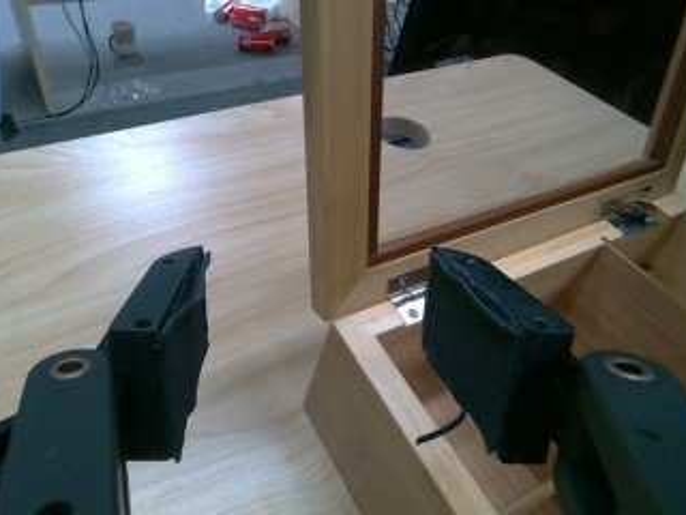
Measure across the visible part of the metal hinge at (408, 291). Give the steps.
True size: about 2.1 cm
Endpoints: (408, 273), (408, 325)
Apparent size = 325 - 273 = 52 px
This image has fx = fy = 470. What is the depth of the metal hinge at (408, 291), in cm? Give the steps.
Depth = focal length * true size / apparent size = 470 * 2.1 / 52 = 19.0 cm
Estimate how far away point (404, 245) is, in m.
0.182
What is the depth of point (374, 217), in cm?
16.8
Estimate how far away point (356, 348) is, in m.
0.169
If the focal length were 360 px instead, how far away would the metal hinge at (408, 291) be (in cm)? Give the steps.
Depth = focal length * true size / apparent size = 360 * 2.1 / 52 = 14.5 cm
